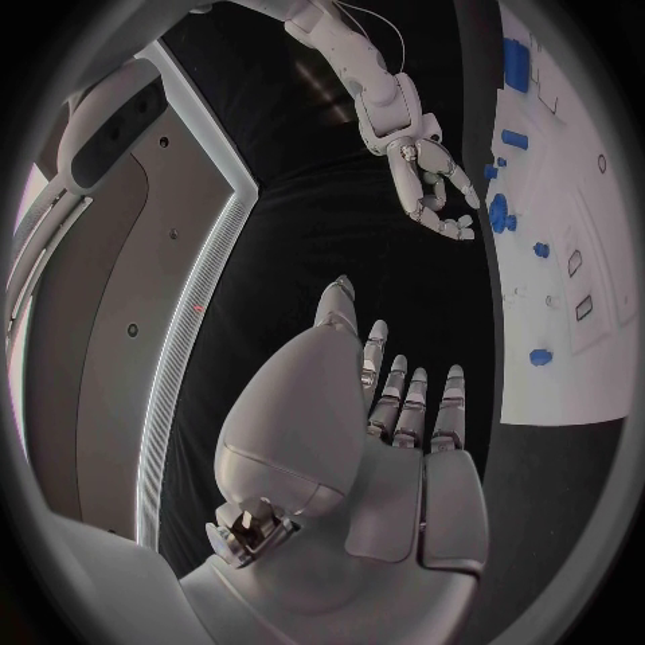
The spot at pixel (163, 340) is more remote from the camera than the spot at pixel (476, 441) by 63.7 centimetres.
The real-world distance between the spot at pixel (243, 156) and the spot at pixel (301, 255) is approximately 103.7 centimetres.
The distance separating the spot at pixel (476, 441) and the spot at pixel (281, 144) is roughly 169.3 centimetres.
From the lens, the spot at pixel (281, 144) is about 107.3 centimetres away.
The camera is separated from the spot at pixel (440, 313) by 57.0 centimetres.
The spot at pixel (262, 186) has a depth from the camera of 137.1 centimetres.
